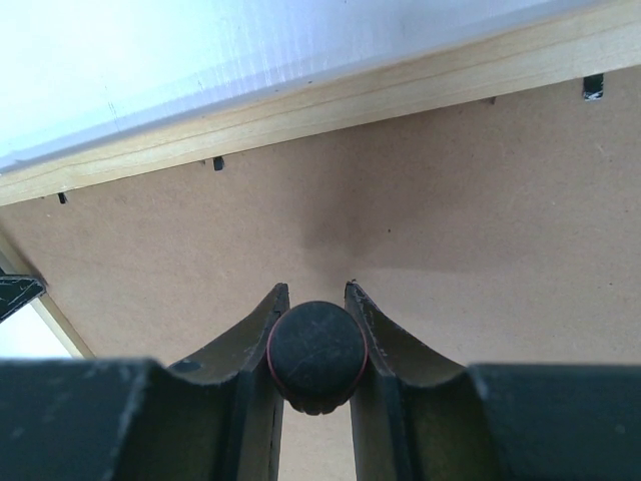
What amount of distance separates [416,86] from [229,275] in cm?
13.5

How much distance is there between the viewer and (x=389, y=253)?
166 millimetres

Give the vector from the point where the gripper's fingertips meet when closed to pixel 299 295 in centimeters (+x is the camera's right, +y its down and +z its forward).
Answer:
(-1.0, 0.9, 4.8)

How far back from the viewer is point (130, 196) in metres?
0.20

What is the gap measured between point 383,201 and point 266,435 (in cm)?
9.8

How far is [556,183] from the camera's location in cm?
13.0

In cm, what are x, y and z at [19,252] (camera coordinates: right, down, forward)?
(-20.7, 0.7, 26.5)

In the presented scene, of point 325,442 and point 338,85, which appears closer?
point 338,85

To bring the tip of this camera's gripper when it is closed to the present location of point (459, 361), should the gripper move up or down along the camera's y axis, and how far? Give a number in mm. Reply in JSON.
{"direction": "down", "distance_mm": 38}

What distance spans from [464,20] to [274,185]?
0.301 ft

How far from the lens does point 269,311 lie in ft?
0.37

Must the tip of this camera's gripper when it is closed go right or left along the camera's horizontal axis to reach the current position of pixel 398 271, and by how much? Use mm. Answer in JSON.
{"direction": "right", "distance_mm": 34}

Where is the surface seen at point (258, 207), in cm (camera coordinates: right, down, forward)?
(-2.9, -1.6, 17.9)

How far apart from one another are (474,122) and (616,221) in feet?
0.19

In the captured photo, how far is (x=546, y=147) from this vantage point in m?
0.13

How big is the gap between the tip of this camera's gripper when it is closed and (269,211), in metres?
0.05

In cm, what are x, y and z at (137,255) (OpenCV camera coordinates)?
(-10.8, 0.7, 22.8)

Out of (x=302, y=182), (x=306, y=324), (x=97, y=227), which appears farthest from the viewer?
(x=97, y=227)

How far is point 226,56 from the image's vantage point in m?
0.15

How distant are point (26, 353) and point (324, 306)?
0.38m

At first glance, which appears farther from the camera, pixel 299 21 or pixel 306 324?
pixel 299 21

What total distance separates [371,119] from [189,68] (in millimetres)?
79

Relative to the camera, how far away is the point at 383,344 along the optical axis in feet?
0.29

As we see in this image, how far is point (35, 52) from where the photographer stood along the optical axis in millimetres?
181

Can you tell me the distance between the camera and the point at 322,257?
0.18 meters

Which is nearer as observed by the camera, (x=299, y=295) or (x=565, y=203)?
(x=565, y=203)

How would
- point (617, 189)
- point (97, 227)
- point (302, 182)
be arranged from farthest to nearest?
point (97, 227) > point (302, 182) > point (617, 189)
